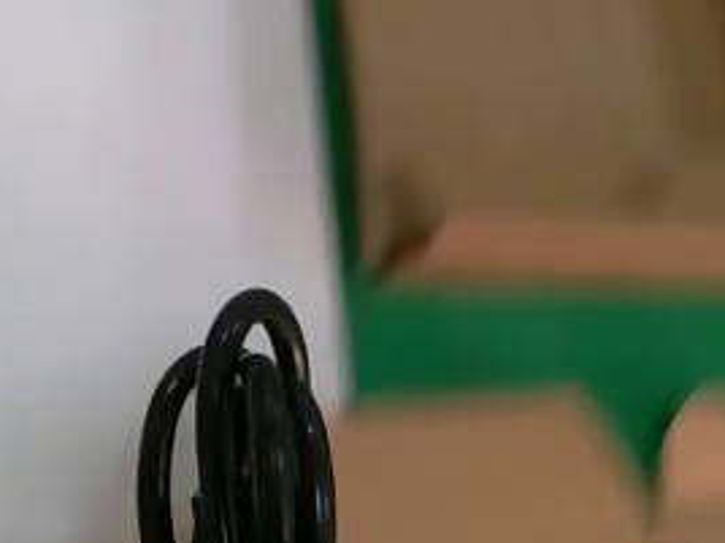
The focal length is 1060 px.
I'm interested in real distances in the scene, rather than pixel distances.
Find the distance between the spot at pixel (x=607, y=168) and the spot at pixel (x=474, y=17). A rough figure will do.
I'd say 0.08 metres.
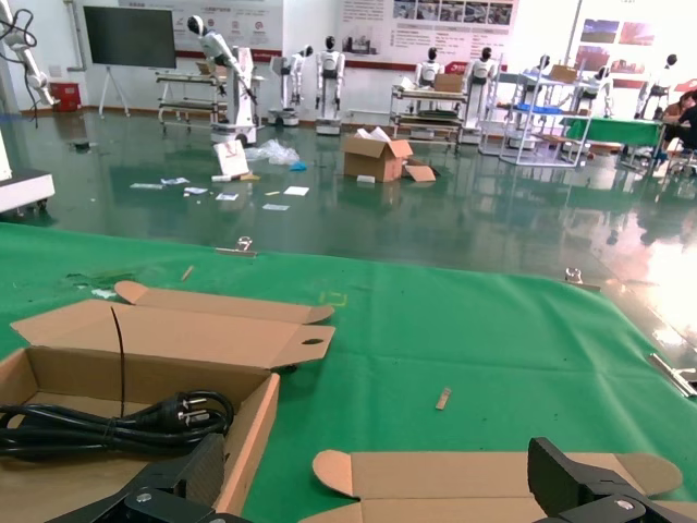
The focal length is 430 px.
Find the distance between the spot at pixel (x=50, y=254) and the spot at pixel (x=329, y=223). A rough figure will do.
I'd say 2.45 metres.
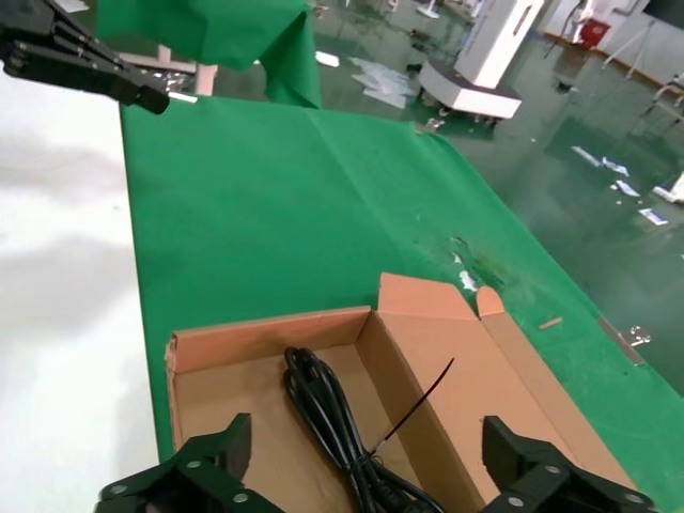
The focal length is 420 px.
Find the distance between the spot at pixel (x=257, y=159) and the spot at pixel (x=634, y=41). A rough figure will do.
I'd say 6.39 metres.
